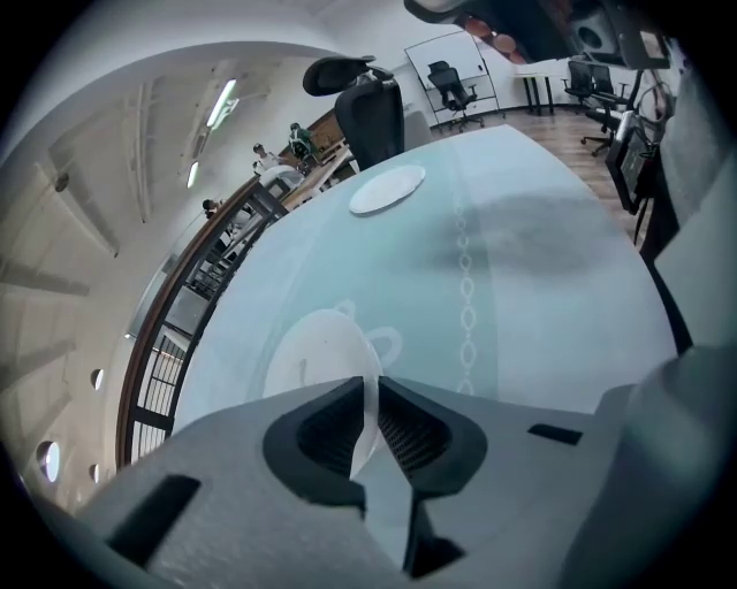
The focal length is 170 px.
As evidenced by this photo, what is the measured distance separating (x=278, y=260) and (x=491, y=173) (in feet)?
1.462

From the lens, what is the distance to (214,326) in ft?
1.480

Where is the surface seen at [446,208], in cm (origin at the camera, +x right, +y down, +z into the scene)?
(9.5, -10.2, 18.9)

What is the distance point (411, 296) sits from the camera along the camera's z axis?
0.151 metres

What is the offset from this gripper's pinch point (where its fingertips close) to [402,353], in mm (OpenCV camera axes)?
(18, -6, 18)

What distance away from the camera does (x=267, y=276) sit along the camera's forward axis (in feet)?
1.216

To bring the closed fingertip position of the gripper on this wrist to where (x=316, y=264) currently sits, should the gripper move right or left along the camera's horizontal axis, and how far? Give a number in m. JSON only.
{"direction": "left", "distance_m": 0.092}

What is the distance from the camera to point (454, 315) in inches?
4.82

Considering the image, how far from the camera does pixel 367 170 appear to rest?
42.7 cm

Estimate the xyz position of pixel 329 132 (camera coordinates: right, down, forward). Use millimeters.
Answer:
(-862, -3610, 3045)

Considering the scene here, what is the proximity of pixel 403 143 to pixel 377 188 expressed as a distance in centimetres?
60.8

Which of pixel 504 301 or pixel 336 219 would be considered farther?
pixel 336 219

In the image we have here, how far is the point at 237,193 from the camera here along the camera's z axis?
28.51 inches

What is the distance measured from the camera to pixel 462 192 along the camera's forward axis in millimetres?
190

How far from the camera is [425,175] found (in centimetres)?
25.8

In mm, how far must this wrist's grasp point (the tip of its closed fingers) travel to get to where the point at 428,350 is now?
39

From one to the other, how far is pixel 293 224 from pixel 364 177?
0.259 meters

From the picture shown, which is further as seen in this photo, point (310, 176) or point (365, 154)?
point (310, 176)

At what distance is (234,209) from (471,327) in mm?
1077

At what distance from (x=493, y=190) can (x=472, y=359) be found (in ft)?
0.651

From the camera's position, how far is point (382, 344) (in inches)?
5.52

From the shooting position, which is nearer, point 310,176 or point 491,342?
point 491,342

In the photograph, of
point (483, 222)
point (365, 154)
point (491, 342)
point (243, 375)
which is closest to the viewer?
point (491, 342)

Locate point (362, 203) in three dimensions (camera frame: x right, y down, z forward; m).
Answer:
(-0.011, -0.168, 0.304)

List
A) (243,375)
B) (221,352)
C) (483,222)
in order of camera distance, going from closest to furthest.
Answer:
(483,222)
(243,375)
(221,352)

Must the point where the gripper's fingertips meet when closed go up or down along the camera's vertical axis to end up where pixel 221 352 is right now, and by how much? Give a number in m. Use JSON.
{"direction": "down", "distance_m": 0.083}

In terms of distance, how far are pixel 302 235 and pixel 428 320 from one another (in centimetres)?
36.3
